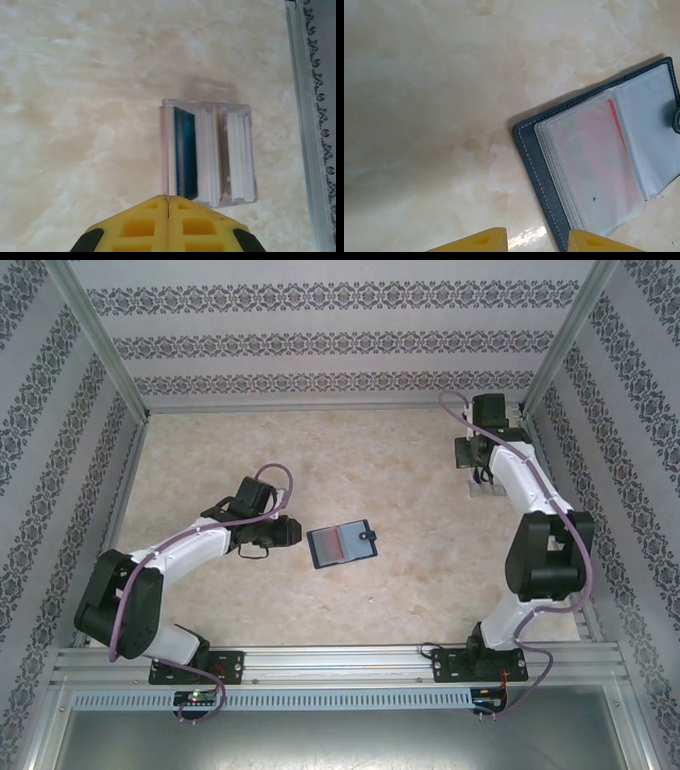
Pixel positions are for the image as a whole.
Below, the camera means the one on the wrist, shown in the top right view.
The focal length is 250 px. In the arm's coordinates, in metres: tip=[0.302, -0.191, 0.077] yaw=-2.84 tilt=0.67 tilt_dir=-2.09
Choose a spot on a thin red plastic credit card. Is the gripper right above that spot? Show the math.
Thin red plastic credit card: at (589, 143)
Going straight down, the gripper lands at: (484, 204)
Gap right in the image ~ 0.069 m
Gap up in the image ~ 0.036 m
Image right, in the arm's axes = (cos(yaw), sin(yaw)) = (cos(-2.84), sin(-2.84)) = (-0.955, -0.297)
Image up, in the arm's axes = (-sin(yaw), cos(yaw)) = (0.297, -0.955)
Move = gap right * image right + gap up * image up = 0.069 * (-0.955, -0.297) + 0.036 * (0.297, -0.955) = (-0.055, -0.055) m
Goal = tip + move = (0.302, -0.191) + (-0.055, -0.055) = (0.247, -0.246) m
Length of the move = sqrt((-0.055)**2 + (-0.055)**2) = 0.078 m
Lined up (within 0.02 m)? 0.078 >= 0.02, so no
